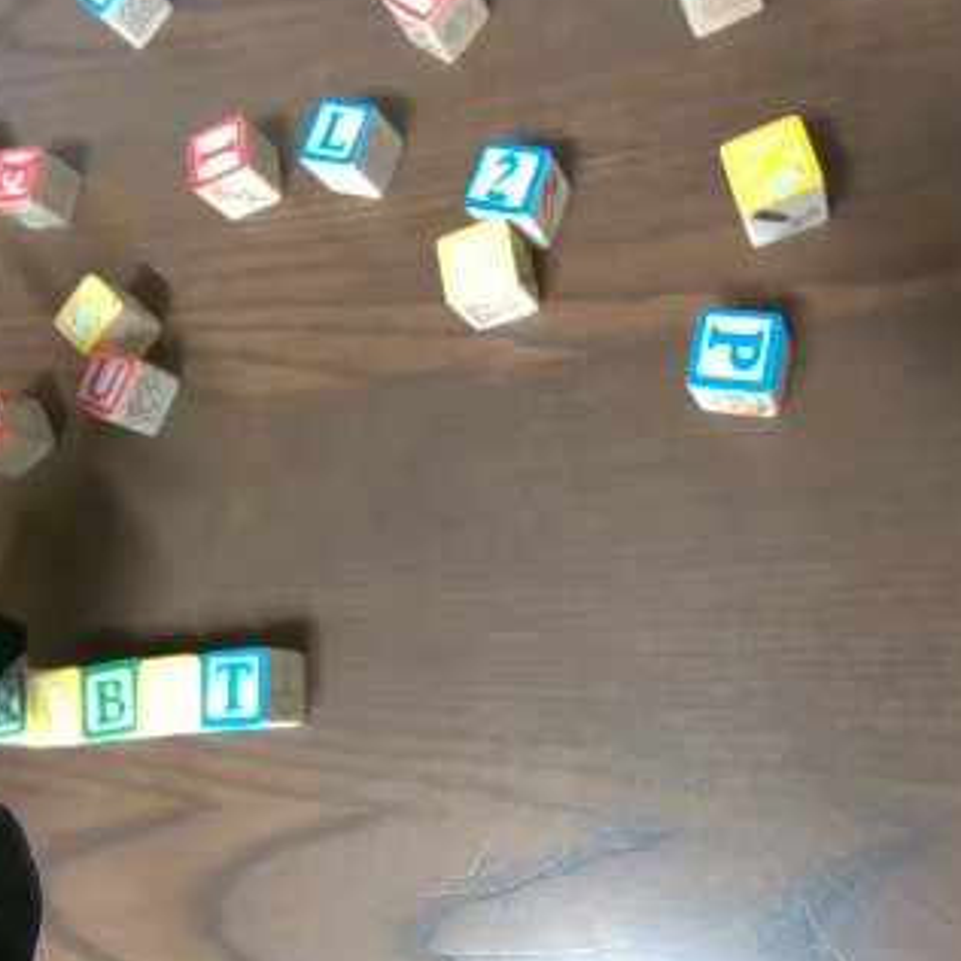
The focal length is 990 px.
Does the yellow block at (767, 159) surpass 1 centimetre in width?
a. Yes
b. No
a. Yes

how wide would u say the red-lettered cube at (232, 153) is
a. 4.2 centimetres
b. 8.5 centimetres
a. 4.2 centimetres

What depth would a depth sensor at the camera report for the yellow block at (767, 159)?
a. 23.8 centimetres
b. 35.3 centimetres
b. 35.3 centimetres

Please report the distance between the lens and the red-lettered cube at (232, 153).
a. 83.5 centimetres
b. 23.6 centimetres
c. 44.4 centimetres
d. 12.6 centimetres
c. 44.4 centimetres

